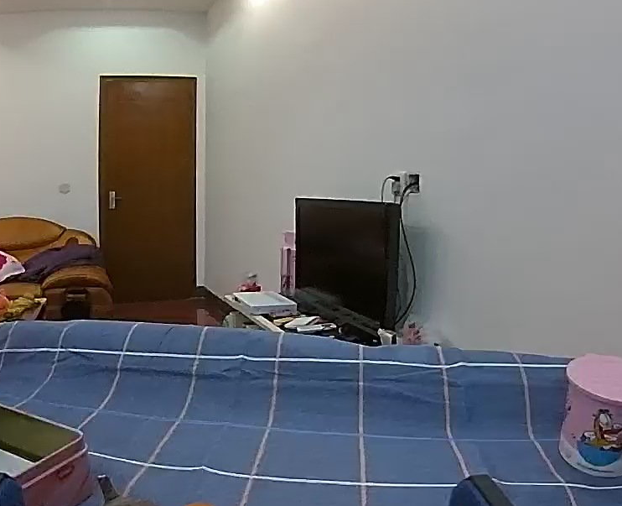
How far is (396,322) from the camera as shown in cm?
184.5

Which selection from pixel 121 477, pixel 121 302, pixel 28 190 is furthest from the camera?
pixel 121 302

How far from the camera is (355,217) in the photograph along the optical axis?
196.2 centimetres

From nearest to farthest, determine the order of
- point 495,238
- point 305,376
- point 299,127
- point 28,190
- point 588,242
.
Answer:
point 305,376 → point 588,242 → point 495,238 → point 299,127 → point 28,190

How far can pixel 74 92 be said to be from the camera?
4075 mm

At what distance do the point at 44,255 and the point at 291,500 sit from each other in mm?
3596

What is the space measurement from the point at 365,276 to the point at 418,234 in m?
0.25

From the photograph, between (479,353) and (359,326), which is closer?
(479,353)

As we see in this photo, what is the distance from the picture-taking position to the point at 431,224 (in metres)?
1.79

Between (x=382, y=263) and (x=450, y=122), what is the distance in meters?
0.55

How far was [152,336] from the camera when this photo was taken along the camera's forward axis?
22.45 inches

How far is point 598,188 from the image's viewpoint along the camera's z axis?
3.724 feet

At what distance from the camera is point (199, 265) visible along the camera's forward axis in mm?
4730

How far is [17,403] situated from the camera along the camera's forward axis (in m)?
0.47

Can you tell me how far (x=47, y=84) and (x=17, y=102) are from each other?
0.31 metres

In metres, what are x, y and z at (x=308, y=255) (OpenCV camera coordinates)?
(-0.009, 0.011, 2.327)

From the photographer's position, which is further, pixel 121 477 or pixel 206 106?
pixel 206 106

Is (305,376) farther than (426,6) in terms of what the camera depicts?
No

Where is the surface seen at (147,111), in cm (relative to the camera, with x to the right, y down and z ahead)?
(-143.6, -132.1, 439.7)

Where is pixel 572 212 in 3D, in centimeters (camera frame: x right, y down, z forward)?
(68.1, -12.4, 122.0)

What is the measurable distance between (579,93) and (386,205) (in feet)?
2.65

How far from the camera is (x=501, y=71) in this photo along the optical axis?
55.86 inches

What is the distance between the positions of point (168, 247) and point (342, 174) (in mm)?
2677
